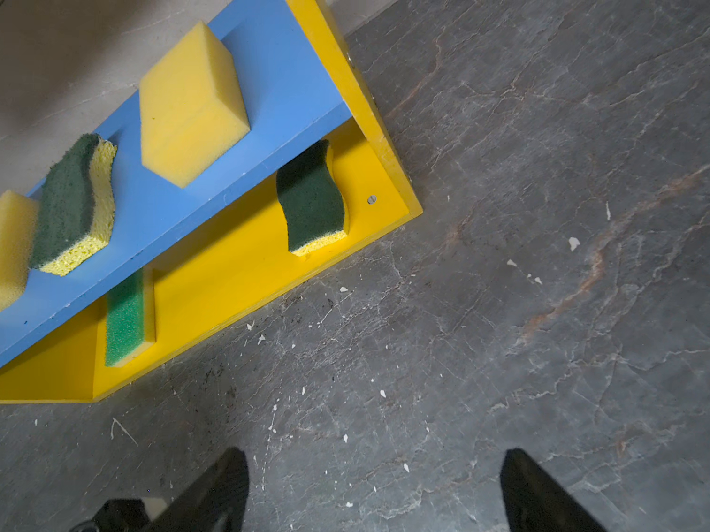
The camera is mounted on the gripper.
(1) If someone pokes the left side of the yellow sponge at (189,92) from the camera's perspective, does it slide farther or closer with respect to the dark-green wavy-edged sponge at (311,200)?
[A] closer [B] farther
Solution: [A] closer
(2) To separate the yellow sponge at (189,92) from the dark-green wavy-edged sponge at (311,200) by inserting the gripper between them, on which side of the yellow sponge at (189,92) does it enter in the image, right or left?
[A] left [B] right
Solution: [B] right
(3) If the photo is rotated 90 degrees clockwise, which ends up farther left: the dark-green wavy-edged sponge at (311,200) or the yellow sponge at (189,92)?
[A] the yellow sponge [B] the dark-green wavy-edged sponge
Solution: [B] the dark-green wavy-edged sponge
